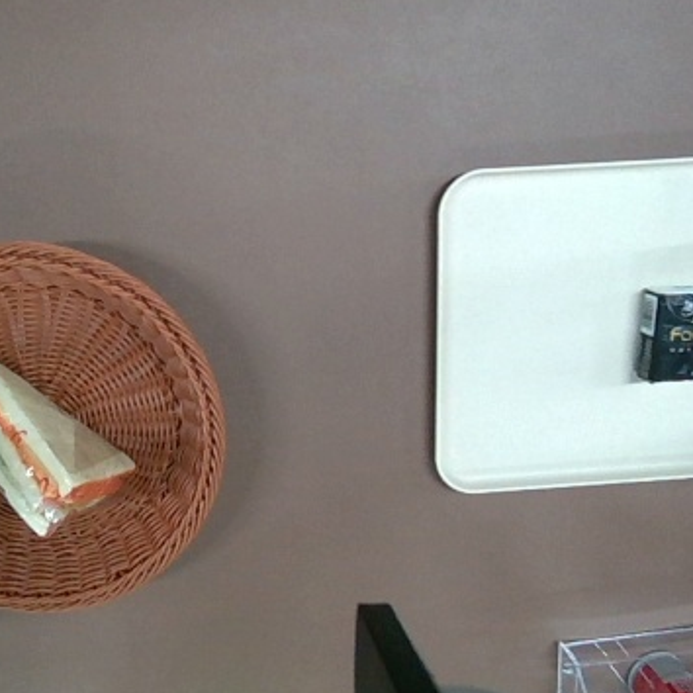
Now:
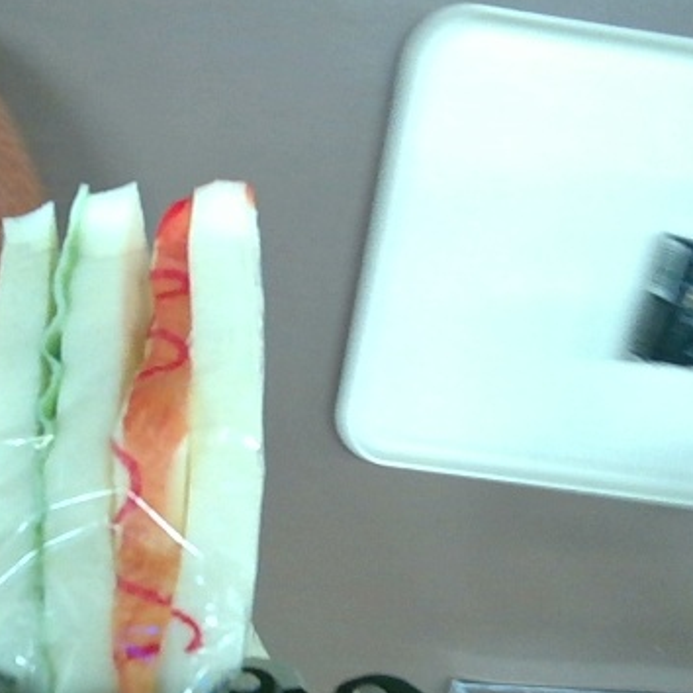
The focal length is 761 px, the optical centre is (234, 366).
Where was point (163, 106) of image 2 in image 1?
[272, 276]
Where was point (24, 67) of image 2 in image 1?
[171, 270]
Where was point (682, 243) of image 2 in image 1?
[656, 296]
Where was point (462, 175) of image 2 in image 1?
[491, 279]
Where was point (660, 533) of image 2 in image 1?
[689, 501]
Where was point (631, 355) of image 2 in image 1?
[637, 379]
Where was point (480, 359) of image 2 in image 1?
[529, 403]
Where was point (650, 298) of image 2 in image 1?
[642, 337]
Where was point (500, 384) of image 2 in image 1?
[547, 418]
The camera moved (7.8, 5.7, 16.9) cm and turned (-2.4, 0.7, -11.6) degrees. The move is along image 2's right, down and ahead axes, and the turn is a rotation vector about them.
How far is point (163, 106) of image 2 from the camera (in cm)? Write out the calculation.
In image 1: (272, 276)
Lens distortion: small
With the camera's turn undone = (272, 276) rotated by (2.4, -0.7, 11.6) degrees = (284, 252)
Disparity in y = 252 - 106 = 146 px
Pixels from centre = 252 - 366 = -114 px
Depth = (focal length × move down - pixels from centre × move ahead) / disparity = (761 × 5.7 - (-114) × 16.9) / 146 = (4337.7 - (-1926.6)) / 146 = 6264.3 / 146 = 42.9 cm
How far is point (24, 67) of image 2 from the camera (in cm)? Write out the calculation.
In image 1: (171, 270)
Lens distortion: small
With the camera's turn undone = (171, 270) rotated by (2.4, -0.7, 11.6) degrees = (185, 226)
Disparity in x = 185 - 24 = 161 px
Pixels from centre = 185 - 234 = -49 px
Depth = (focal length × move right - pixels from centre × move ahead) / disparity = (761 × 7.8 - (-49) × 16.9) / 161 = (5935.8 - (-828.1)) / 161 = 6763.9 / 161 = 42.0 cm
